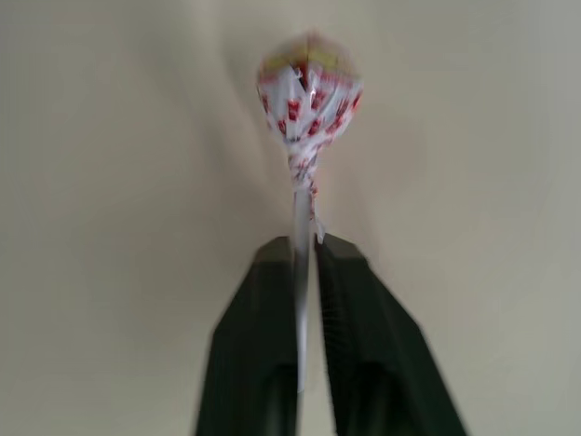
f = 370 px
Measure how far pixel <321, 128> and the pink-white lollipop at <308, 84> are from each other. A rough figure will do. Reply in plain English.
Straight line: 11 mm.
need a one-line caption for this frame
A dark two-fingered gripper with a wrapped lollipop between its fingertips, over a plain pale surface.
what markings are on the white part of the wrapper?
small red marks
Estimate how far from the lens pixel <321, 128> is. A rough figure will do. Reply in plain English.
Approximately 86 mm.
Pixel <220, 96> or the pink-white lollipop at <308, 84>, farther from camera? Reply in plain English.
Looks like pixel <220, 96>.
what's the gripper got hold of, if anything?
the stick of a wrapped lollipop
Pixel <355, 84> or pixel <211, 349>: which one is nearer the camera? Reply in plain English.
Pixel <211, 349> is nearer.
